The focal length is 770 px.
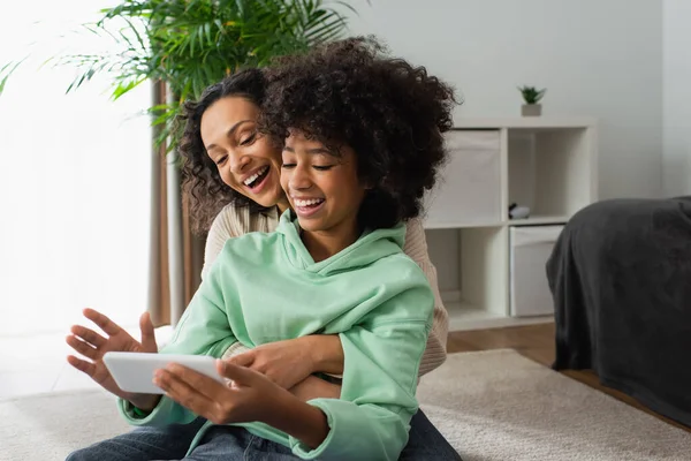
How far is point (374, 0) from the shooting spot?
3273mm

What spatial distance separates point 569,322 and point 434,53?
1531 mm

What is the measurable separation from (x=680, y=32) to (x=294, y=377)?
3.33 metres

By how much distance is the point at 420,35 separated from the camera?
3346 mm

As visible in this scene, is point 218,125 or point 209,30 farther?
point 209,30

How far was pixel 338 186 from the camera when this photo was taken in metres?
1.07

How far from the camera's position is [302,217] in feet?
3.56

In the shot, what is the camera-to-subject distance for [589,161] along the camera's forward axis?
3.15 meters

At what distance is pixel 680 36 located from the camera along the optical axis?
12.0 feet

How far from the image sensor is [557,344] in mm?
2344

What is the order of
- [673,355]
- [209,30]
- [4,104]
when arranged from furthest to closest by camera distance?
[4,104]
[209,30]
[673,355]

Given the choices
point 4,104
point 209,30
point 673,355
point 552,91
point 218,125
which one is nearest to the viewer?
point 218,125

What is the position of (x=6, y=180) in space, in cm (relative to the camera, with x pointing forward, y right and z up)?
(299, -132, 20)

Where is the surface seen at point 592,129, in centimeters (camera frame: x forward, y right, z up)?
(315, 101, 41)

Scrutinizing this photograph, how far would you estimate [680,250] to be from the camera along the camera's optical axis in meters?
1.88

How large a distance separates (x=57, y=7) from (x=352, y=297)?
246 cm

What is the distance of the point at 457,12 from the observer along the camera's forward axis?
3.40 m

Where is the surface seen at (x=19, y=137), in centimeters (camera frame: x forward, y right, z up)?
(299, -127, 36)

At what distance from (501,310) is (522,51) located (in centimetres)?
121

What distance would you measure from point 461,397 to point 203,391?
1.44 m

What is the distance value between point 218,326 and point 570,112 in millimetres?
2868

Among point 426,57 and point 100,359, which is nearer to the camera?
point 100,359

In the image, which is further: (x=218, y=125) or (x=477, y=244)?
(x=477, y=244)
